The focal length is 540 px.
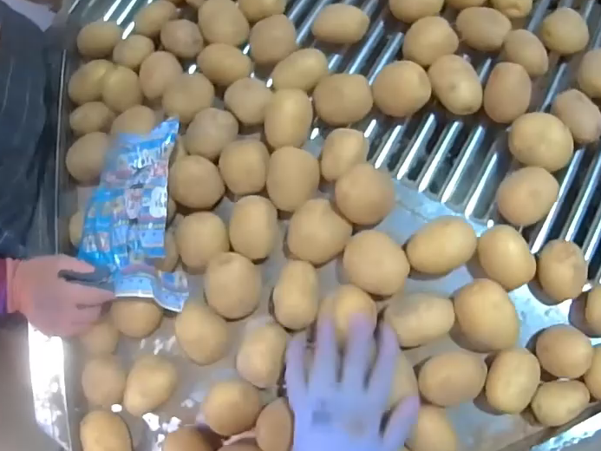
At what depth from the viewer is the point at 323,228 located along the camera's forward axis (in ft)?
1.808

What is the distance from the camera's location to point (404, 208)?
0.574m

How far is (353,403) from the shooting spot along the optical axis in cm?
46.5

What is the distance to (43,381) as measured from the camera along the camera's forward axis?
0.562 metres

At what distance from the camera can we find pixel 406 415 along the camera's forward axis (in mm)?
469

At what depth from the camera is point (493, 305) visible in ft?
1.584

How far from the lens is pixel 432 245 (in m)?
0.528

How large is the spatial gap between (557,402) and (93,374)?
51.1 centimetres

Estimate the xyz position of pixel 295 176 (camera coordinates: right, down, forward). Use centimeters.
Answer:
(-0.6, -5.2, 56.7)

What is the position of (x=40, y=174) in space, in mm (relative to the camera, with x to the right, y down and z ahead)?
(-328, -73, 622)

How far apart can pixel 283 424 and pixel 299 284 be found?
143 millimetres

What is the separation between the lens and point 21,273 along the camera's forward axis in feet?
1.788

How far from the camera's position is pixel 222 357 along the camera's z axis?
592 millimetres

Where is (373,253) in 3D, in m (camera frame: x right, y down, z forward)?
(0.072, 0.027, 0.528)
